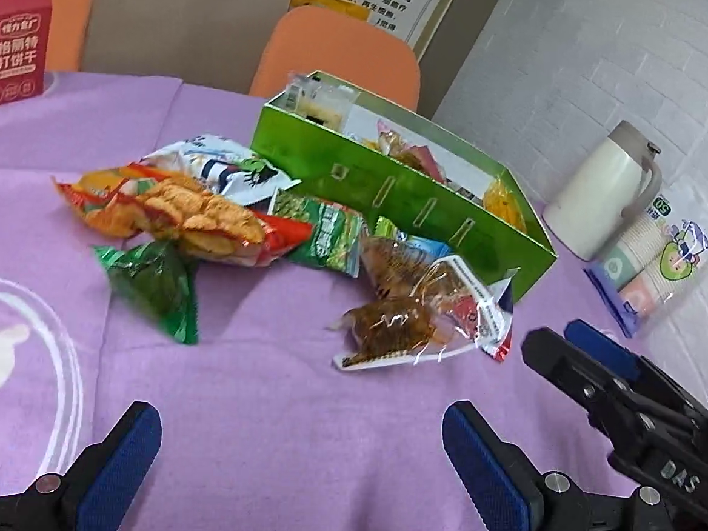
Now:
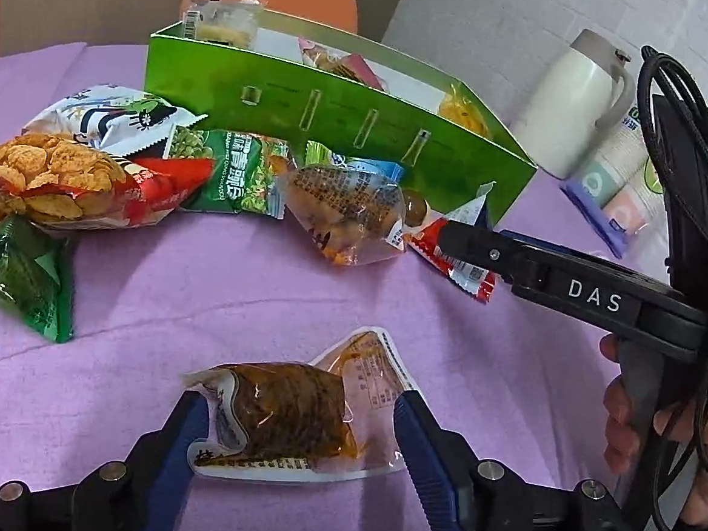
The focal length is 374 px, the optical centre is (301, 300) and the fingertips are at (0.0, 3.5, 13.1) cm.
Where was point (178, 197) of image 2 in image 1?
[286, 249]
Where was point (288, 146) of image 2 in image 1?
[362, 218]
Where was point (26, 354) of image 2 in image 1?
[155, 348]
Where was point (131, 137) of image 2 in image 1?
[245, 192]
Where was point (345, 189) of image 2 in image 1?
[407, 261]
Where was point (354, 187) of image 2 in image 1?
[414, 261]
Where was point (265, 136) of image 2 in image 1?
[346, 207]
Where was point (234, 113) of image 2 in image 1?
[322, 183]
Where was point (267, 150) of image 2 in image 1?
[349, 221]
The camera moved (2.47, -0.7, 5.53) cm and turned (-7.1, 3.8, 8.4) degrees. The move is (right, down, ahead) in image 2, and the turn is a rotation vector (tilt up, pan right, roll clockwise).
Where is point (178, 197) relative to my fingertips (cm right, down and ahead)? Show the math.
In image 1: (286, 249)
Lens distortion: too large to triangulate
Depth by eye: about 15.3 cm
Right of the camera: about -5.4 cm
Down from the camera: about -4.5 cm
From the fingertips = (right, down, depth) - fingertips = (-5.4, -4.5, 15.3) - (0.0, 3.5, 13.1) = (-5.4, -8.0, 2.2) cm
Between the fingers? no
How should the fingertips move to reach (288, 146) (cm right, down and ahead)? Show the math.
In image 1: (362, 218)
Lens distortion: too large to triangulate
Depth by eye: about 20.8 cm
Right of the camera: about -0.8 cm
Down from the camera: about -9.2 cm
From the fingertips = (right, down, depth) - fingertips = (-0.8, -9.2, 20.8) - (0.0, 3.5, 13.1) = (-0.8, -12.7, 7.7) cm
Between the fingers? no
